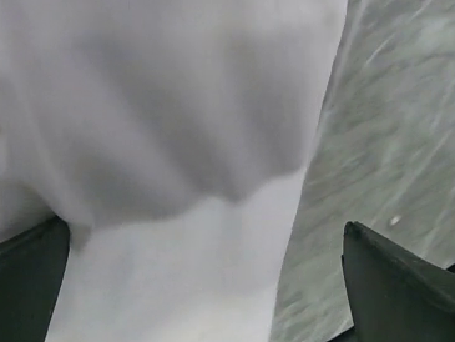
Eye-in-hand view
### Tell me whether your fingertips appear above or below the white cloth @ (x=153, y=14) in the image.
below

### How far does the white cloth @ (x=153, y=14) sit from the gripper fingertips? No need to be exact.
6 centimetres

